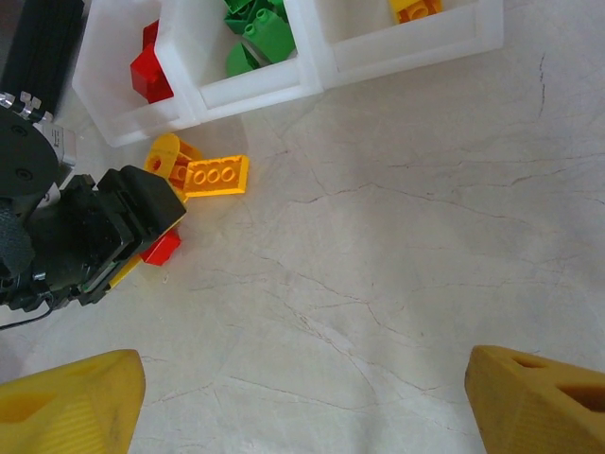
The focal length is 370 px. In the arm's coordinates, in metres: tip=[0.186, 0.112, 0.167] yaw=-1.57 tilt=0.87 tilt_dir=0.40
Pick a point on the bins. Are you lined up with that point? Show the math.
Bins: pixel (312, 71)
Spot straight below the gripper: (413, 356)
Error right in the picture ≈ -0.043 m
Error up in the picture ≈ 0.199 m
Picture right, in the arm's axes = (cos(yaw), sin(yaw)) = (cos(-1.57), sin(-1.57)) = (0.001, -1.000)
Picture up, in the arm's axes = (-sin(yaw), cos(yaw)) = (1.000, 0.001)
Move = error right × picture right + error up × picture up = -0.043 × (0.001, -1.000) + 0.199 × (1.000, 0.001) = (0.199, 0.043) m
New position = tip + move = (0.186, 0.112) + (0.199, 0.043) = (0.385, 0.155) m
Length of the move = √(0.199² + 0.043²) = 0.204 m
Lined up (within 0.02 m)? 0.204 ≥ 0.02, so no
